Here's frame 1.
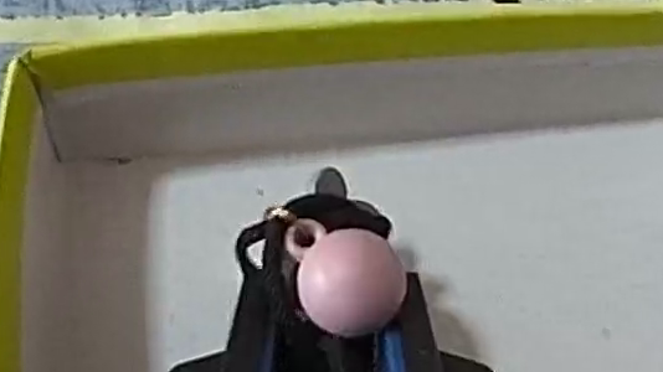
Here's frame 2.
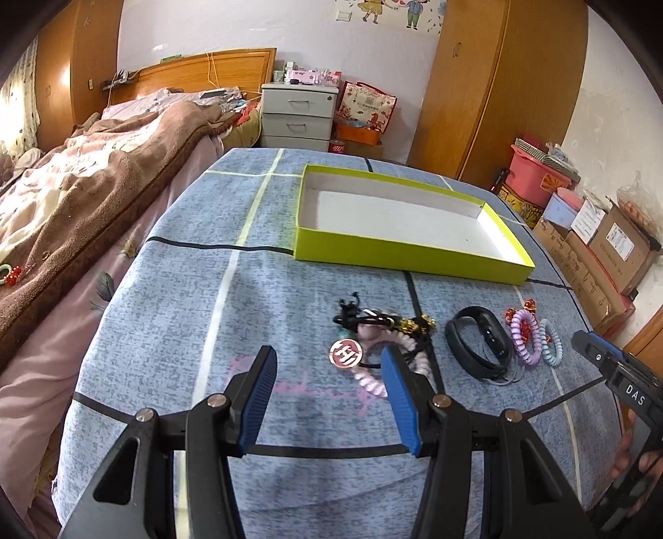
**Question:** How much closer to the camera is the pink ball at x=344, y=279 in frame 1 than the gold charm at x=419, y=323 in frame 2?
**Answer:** 7.7 cm

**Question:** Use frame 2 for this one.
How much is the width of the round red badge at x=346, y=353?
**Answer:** approximately 2.1 cm

